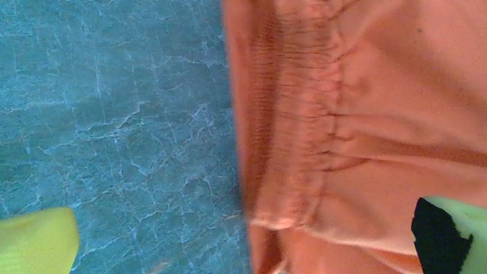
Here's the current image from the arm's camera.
Q1. Tell me how far the end effector's fingertips are from the orange shorts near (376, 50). In cm, please.
A1. The orange shorts sit 16.6 centimeters from the gripper's fingertips.

